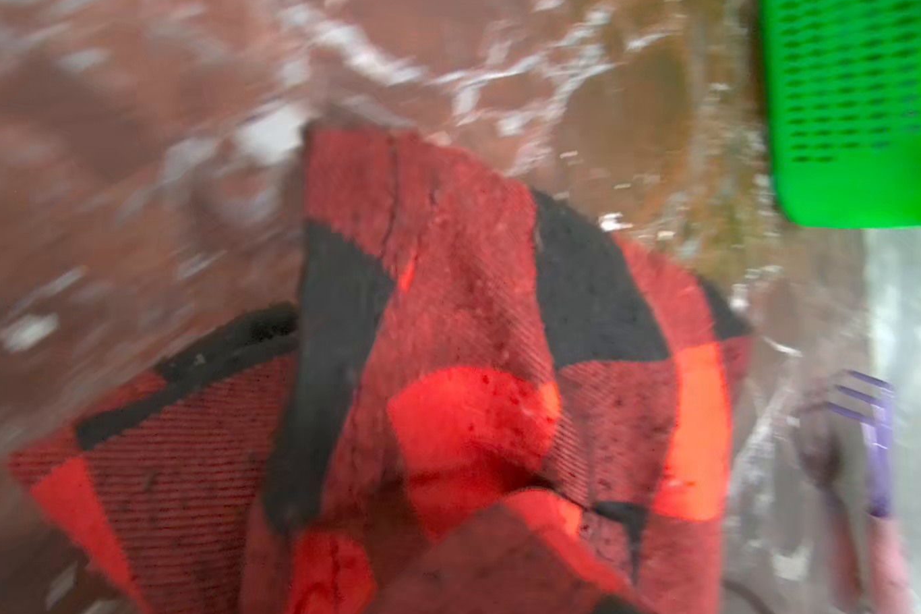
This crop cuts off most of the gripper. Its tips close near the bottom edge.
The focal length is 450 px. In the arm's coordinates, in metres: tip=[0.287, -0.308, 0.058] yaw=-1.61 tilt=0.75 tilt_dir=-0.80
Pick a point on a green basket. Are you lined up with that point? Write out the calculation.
Green basket: at (883, 13)
Going straight down, the gripper lands at: (301, 526)
Offset right in the picture ≈ 0.295 m
Offset up in the picture ≈ 0.216 m
Picture right, in the arm's axes = (cos(yaw), sin(yaw)) = (cos(-1.61), sin(-1.61)) = (-0.039, -0.999)
Picture up, in the arm's axes = (-sin(yaw), cos(yaw)) = (0.999, -0.039)
Move = offset right · picture right + offset up · picture up = 0.295 · (-0.039, -0.999) + 0.216 · (0.999, -0.039) = (0.204, -0.303) m
Goal = tip + move = (0.287, -0.308) + (0.204, -0.303) = (0.491, -0.611) m
Length of the move = √(0.204² + (-0.303)²) = 0.365 m
Lined up (within 0.02 m)? 0.365 ≥ 0.02, so no
